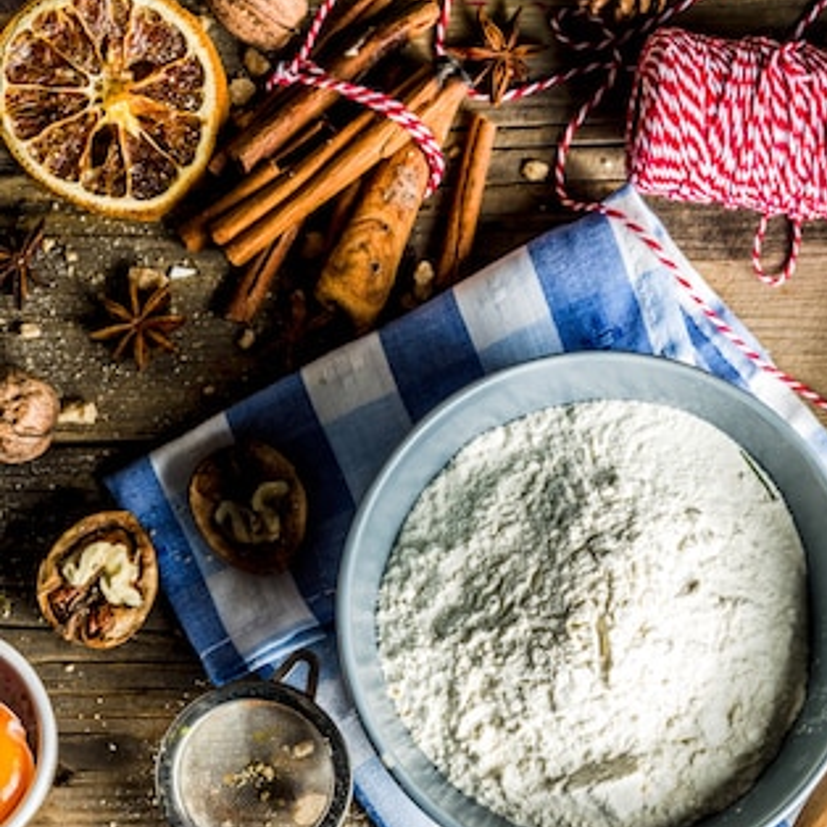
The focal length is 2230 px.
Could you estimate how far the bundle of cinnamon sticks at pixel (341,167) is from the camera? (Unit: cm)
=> Looks like 80.7 cm.
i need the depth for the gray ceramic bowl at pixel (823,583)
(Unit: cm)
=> The depth is 76.3 cm.
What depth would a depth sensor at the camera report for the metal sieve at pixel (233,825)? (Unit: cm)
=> Looks like 79.9 cm.
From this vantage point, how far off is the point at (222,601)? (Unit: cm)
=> Depth: 81.2 cm.
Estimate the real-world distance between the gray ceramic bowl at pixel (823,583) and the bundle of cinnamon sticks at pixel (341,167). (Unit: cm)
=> That's roughly 22.9 cm.
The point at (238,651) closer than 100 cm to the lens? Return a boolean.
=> True
